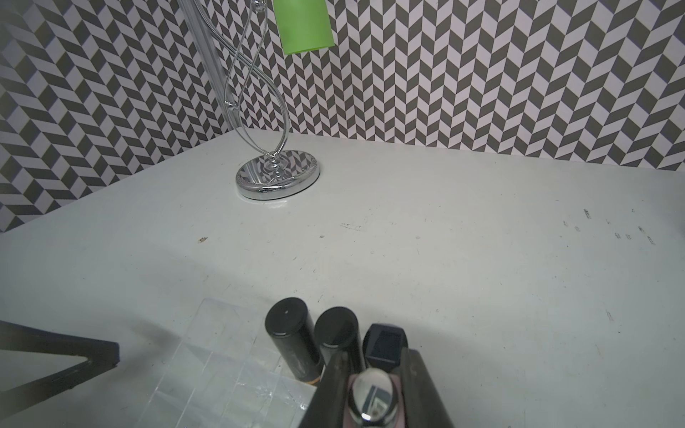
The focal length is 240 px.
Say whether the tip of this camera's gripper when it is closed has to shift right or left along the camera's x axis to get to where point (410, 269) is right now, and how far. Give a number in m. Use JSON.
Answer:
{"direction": "right", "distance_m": 0.054}

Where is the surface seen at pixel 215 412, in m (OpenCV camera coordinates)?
(-0.110, 0.132, 0.178)

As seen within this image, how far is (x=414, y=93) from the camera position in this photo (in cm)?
48.2

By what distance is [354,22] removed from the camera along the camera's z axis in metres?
0.46

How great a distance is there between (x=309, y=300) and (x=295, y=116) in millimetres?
524

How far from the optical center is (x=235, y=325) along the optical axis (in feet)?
0.76

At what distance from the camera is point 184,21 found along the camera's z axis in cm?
57.6

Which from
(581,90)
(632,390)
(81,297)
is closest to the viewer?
(632,390)

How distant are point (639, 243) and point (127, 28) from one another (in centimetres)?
92.0

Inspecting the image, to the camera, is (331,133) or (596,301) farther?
(331,133)

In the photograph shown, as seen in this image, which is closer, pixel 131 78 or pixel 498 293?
pixel 498 293

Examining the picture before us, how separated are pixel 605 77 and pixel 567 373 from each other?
41.7 centimetres

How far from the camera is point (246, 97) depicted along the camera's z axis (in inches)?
26.34

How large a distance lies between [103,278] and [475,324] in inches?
16.83

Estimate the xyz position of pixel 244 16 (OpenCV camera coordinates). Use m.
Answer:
(-0.269, -0.445, 0.544)

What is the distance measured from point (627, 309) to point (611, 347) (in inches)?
1.99

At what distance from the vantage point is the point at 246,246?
1.042 ft

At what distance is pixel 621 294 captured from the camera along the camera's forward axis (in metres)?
0.23

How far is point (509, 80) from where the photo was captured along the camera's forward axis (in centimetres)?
40.9

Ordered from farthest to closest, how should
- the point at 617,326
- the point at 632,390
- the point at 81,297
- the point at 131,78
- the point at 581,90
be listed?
the point at 131,78
the point at 581,90
the point at 81,297
the point at 617,326
the point at 632,390

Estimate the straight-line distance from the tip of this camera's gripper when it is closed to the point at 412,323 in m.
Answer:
0.14

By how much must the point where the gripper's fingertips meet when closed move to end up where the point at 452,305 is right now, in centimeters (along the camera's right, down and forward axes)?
(8.8, 2.3, 13.8)

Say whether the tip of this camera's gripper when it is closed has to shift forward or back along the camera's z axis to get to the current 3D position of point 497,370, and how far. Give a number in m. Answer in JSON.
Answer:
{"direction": "forward", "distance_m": 0.093}

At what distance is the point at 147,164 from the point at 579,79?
2.829 feet

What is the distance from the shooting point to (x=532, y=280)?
9.82 inches

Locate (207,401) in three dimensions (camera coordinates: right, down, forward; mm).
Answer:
(-121, 128, 184)

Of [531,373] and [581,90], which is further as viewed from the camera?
[581,90]
